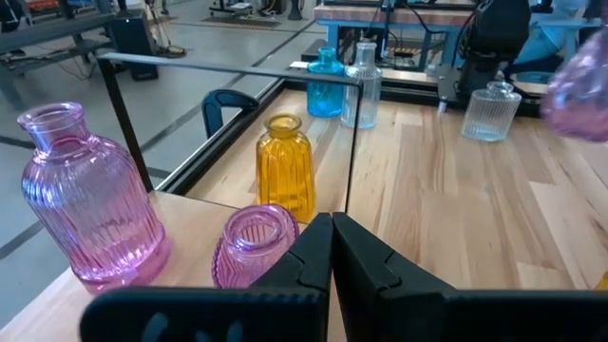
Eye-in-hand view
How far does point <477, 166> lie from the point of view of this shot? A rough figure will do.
~42 cm.
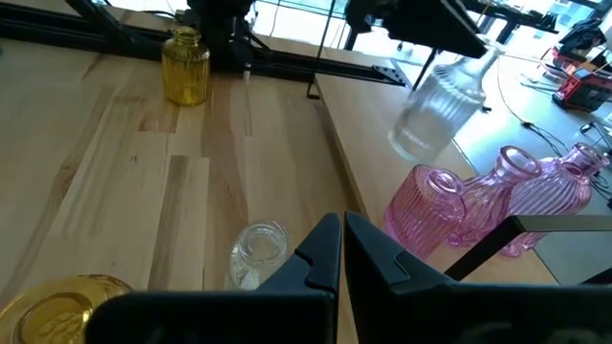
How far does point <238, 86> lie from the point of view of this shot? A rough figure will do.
~52 cm.
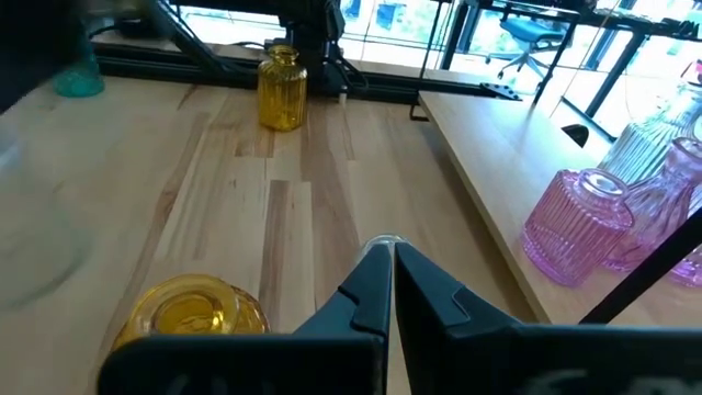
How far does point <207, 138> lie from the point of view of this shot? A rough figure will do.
~43 cm.
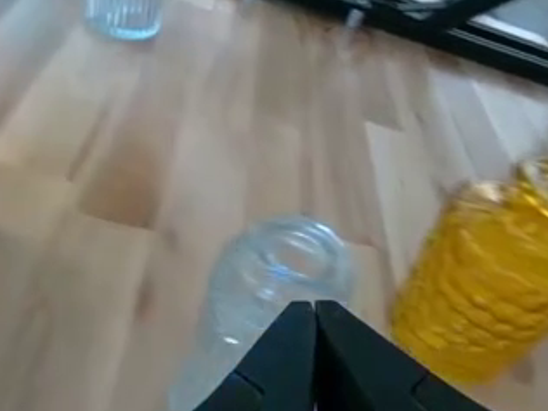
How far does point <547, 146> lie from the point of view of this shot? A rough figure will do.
~51 cm.
